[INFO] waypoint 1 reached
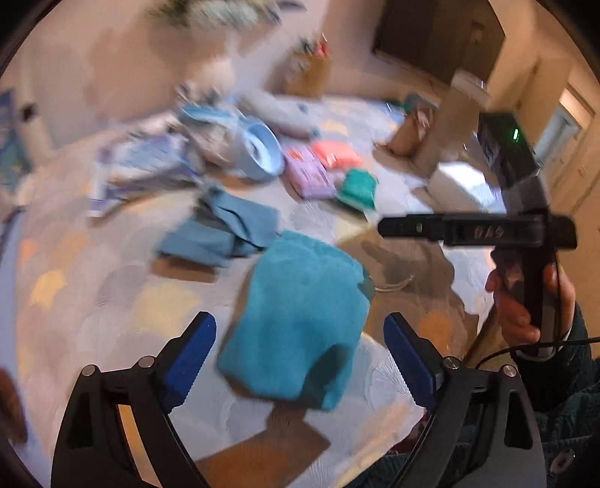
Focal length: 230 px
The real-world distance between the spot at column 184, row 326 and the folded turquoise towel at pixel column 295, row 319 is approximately 82 mm.
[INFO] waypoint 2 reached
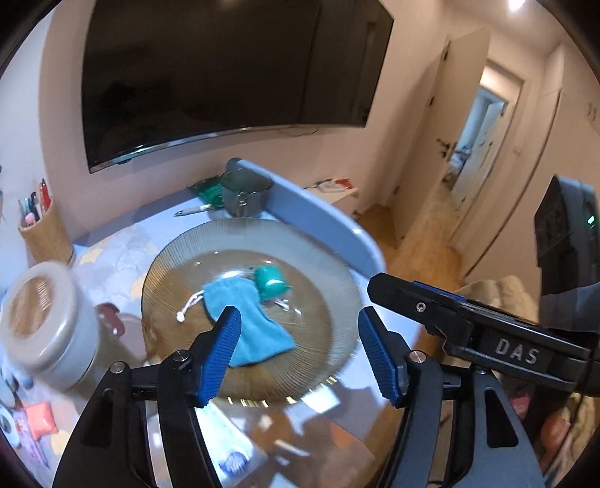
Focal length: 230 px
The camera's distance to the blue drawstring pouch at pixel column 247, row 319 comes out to 282 mm.
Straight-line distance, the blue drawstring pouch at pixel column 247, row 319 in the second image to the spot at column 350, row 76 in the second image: 752 mm.
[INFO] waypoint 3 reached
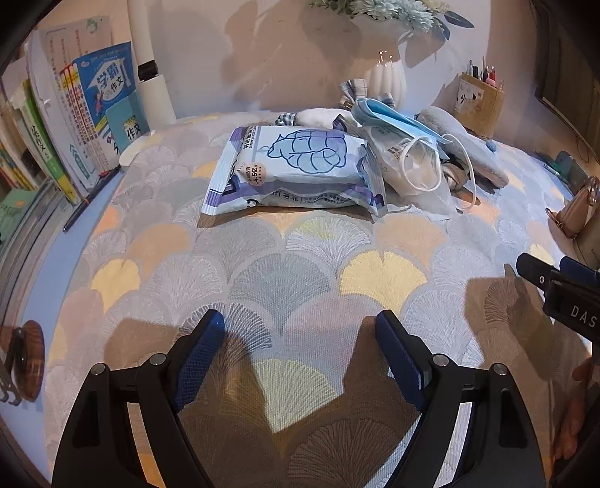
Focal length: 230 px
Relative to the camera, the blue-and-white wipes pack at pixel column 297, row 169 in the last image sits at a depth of 141 mm.
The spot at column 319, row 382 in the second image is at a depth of 236 mm.
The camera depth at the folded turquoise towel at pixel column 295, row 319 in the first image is 133 mm.
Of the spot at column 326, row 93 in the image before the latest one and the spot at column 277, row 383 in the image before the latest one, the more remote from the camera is the spot at column 326, row 93 in the image before the latest one.
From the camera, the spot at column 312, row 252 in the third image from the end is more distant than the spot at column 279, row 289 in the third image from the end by 28 mm.
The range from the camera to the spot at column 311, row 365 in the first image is 123 mm.
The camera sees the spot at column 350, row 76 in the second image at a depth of 577 mm.
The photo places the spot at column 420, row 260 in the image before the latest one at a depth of 1827 mm.
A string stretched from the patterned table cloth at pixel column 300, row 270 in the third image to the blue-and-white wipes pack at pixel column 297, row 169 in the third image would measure 64 mm.
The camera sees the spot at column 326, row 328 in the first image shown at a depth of 131 mm.
